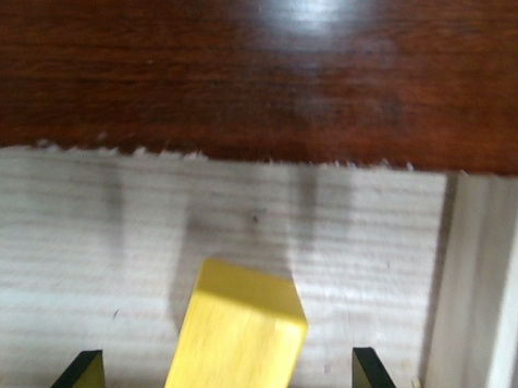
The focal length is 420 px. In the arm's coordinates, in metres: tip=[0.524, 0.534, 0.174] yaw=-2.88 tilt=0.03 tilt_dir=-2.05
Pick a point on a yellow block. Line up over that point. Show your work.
Yellow block: at (237, 337)
Going straight down, the gripper lands at: (229, 346)
Offset right in the image ≈ 0.003 m
Offset up in the image ≈ 0.004 m
Image right, in the arm's axes = (cos(yaw), sin(yaw)) = (cos(-2.88), sin(-2.88)) = (-0.966, -0.259)
Image up, in the arm's axes = (-sin(yaw), cos(yaw)) = (0.259, -0.966)
Move = offset right × image right + offset up × image up = 0.003 × (-0.966, -0.259) + 0.004 × (0.259, -0.966) = (-0.002, -0.005) m
Target = tip + move = (0.524, 0.534) + (-0.002, -0.005) = (0.522, 0.529) m
Length of the move = √((-0.002)² + (-0.005)²) = 0.005 m
Lined up to begin with (within 0.02 m)? 0.005 < 0.02, so yes
